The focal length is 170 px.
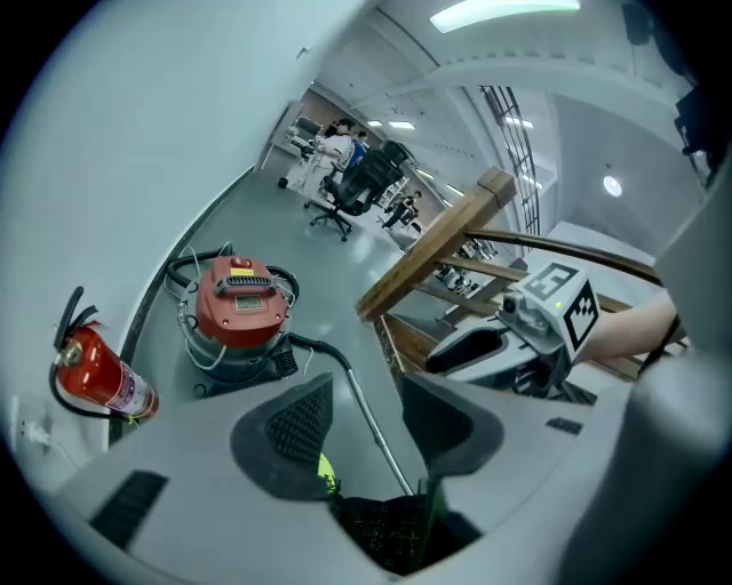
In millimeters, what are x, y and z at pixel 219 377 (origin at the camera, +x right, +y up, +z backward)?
(-477, -282, -427)

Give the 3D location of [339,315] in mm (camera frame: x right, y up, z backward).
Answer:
(-182, -168, -1159)

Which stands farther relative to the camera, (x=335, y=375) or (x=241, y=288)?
(x=335, y=375)

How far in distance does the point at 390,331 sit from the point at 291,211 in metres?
1.578

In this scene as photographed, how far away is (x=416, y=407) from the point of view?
0.076 metres

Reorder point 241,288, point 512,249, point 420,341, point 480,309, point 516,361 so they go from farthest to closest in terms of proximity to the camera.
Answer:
point 512,249 → point 420,341 → point 480,309 → point 241,288 → point 516,361

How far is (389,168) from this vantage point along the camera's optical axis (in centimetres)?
147.2

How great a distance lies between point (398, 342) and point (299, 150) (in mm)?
2649

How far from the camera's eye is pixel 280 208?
159.4 cm

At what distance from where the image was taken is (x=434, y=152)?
372.7cm

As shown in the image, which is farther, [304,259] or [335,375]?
[304,259]

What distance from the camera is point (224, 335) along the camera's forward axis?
294 millimetres

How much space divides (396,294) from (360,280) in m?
0.612

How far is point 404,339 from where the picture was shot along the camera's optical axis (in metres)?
1.103

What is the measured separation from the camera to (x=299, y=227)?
1.571 m

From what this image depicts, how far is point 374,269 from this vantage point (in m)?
2.047

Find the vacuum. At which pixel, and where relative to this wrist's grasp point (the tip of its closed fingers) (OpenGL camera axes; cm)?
(237, 307), offset (-28.8, 1.7, -21.6)

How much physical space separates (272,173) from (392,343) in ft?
8.322
